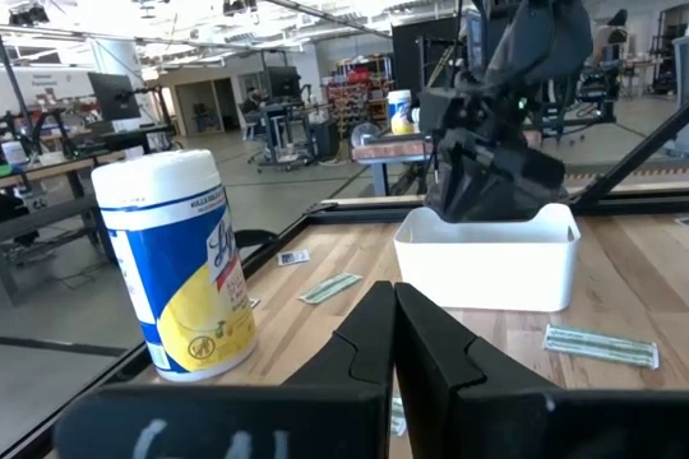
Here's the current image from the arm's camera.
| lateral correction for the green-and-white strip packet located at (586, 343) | right |
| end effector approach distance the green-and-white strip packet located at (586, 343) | 22.3 cm |
